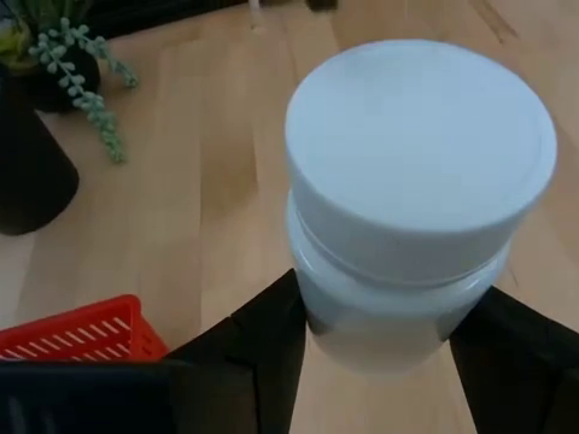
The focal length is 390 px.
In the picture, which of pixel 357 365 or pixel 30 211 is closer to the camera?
pixel 357 365

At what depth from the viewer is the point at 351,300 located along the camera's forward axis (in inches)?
2.52

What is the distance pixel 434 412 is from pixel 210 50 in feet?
1.31

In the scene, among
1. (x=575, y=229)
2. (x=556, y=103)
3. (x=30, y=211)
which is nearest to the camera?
(x=575, y=229)

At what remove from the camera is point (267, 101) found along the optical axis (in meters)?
0.36

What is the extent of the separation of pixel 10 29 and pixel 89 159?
0.13m

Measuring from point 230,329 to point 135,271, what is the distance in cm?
24.5

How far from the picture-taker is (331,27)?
404mm

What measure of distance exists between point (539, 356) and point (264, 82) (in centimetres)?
36.1

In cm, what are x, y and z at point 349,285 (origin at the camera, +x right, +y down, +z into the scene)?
(1.0, 1.1, 6.3)

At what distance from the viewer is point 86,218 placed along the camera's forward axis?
13.20 inches

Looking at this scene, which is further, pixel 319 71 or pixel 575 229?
pixel 575 229

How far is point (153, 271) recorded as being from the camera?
0.952 ft

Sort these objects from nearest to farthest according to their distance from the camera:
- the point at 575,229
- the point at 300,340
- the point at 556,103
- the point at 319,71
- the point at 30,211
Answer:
1. the point at 319,71
2. the point at 300,340
3. the point at 575,229
4. the point at 556,103
5. the point at 30,211

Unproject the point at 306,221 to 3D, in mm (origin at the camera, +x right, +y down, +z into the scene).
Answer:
(3, 1, 61)

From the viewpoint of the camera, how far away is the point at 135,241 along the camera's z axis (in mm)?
310

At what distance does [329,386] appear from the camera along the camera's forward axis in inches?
8.57

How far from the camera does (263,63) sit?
396mm

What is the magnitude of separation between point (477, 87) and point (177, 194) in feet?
0.96

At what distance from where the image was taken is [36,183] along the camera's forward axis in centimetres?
31.9

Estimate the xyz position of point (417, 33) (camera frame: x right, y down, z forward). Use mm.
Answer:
(124, -178, 367)

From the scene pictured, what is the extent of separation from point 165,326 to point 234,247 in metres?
0.07
